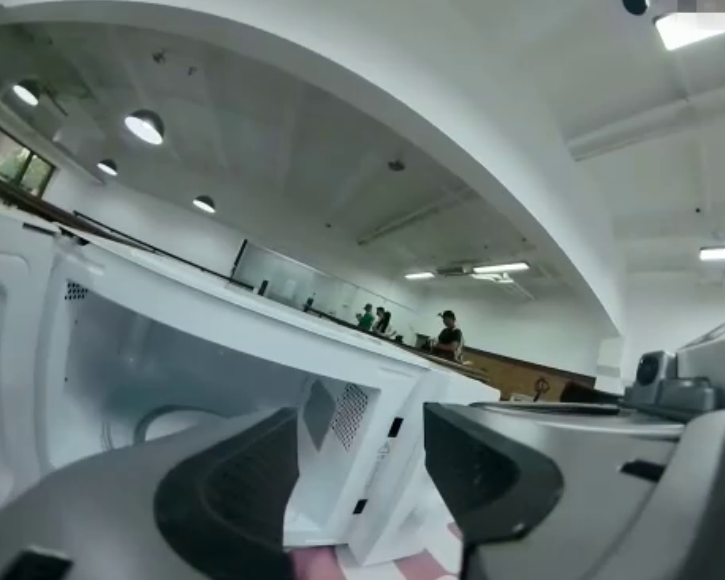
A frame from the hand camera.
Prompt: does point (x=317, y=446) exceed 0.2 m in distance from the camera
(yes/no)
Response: Yes

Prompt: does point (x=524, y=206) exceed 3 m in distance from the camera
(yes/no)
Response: No

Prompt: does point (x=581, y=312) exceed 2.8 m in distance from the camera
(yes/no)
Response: Yes

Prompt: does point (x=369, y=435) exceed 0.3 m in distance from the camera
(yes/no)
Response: No

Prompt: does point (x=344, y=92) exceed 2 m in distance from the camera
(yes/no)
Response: No

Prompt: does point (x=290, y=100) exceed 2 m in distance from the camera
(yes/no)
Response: Yes

